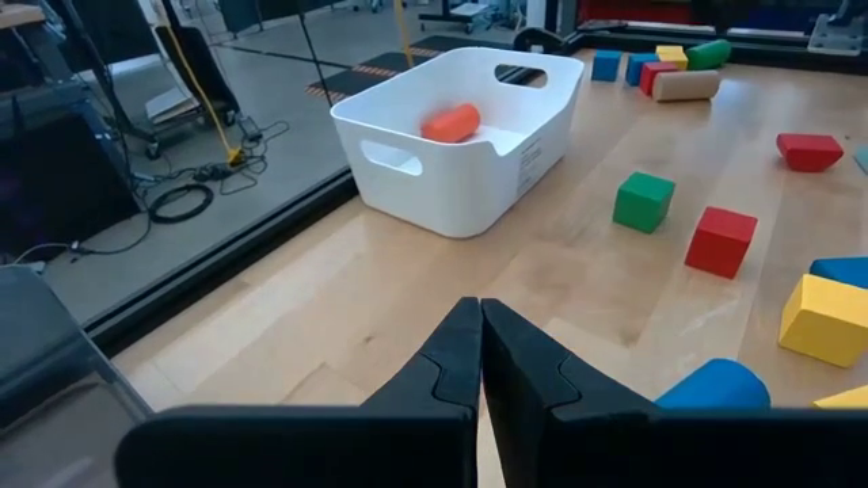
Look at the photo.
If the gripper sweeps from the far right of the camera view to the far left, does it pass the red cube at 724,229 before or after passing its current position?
before
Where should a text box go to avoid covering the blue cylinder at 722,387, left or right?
left
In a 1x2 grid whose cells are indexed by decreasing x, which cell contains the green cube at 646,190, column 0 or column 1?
column 0
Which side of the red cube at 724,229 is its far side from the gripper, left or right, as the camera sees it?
right
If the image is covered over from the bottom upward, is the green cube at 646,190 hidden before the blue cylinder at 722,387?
no
